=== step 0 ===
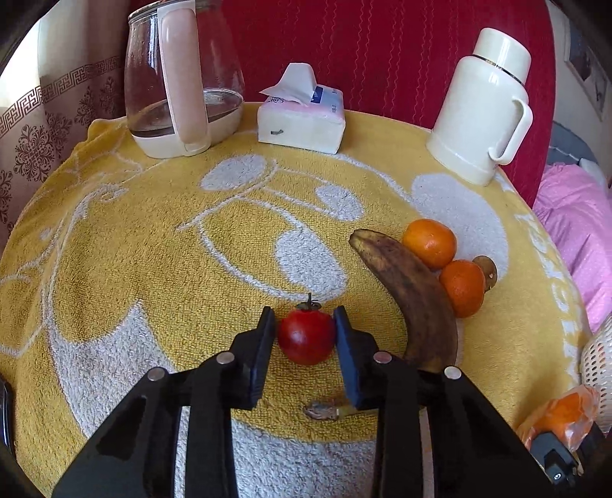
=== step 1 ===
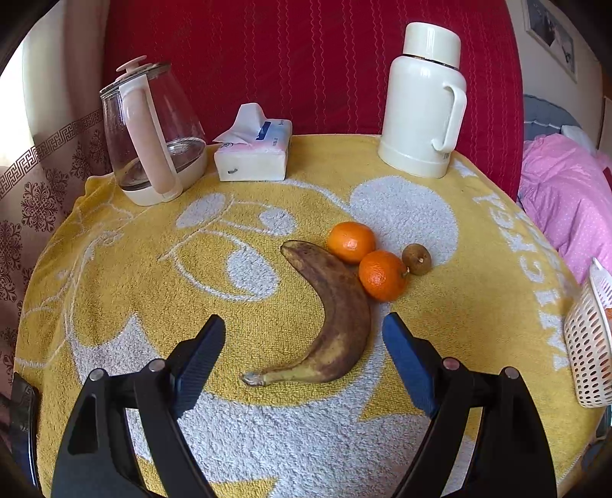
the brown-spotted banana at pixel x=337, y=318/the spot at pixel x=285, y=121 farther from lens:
The spot at pixel x=285, y=121.
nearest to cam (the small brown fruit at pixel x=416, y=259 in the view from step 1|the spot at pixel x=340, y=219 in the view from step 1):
The small brown fruit at pixel x=416, y=259 in the view from step 1.
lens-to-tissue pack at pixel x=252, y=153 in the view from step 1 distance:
26.8 centimetres.
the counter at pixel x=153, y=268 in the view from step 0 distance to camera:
13.2 centimetres.
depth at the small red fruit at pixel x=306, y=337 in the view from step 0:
10.3 centimetres.
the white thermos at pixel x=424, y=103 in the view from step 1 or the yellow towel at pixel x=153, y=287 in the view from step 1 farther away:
The white thermos.
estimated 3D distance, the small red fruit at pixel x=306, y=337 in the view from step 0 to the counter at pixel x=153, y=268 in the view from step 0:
10.8 centimetres.
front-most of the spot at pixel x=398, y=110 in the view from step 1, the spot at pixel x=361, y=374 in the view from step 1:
The spot at pixel x=361, y=374 in the view from step 1.
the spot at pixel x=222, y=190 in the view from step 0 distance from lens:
18.1 centimetres.
